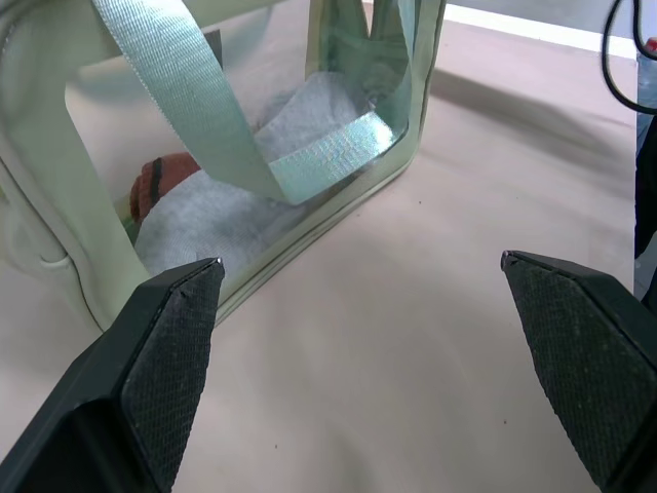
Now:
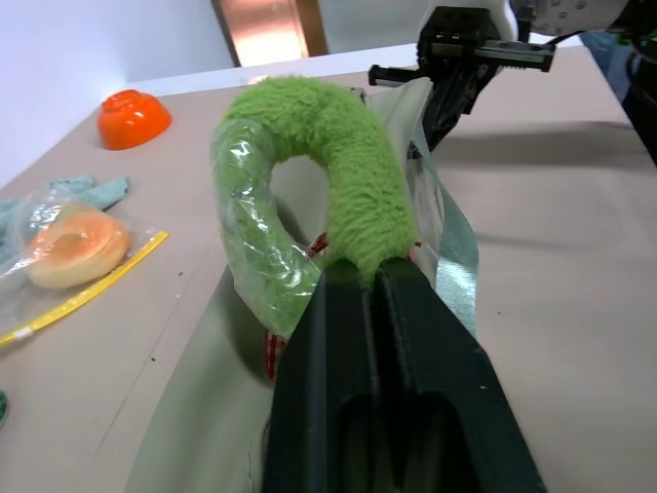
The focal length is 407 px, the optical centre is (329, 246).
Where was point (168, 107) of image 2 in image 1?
out of view
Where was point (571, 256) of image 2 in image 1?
[510, 190]
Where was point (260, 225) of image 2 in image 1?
out of view
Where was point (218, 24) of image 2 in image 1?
out of view
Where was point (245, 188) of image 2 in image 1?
out of view
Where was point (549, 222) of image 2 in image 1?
[508, 163]
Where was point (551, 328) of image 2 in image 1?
[457, 226]
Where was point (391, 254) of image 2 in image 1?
moved
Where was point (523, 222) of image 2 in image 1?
[484, 155]
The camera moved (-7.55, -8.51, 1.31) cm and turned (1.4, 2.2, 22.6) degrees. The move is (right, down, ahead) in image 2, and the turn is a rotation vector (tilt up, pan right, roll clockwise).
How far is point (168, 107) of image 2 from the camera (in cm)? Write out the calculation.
In image 1: out of view, so can't triangulate
Depth ~ 64.3 cm
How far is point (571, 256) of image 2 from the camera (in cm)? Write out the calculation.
In image 1: (510, 190)
Lens distortion: small
Without the rotation = (510, 190) rotated by (-1.4, -2.2, -22.6) degrees = (459, 140)
Shift in y = 140 - 256 = -116 px
Pixels from centre = 140 - 246 = -106 px
Depth = (focal length * move down - pixels from centre * move ahead) / shift = (407 * (-8.51) - (-106) * 1.31) / (-116) = (-3463.57 - (-138.86)) / (-116) = -3324.71 / (-116) = 28.7 cm
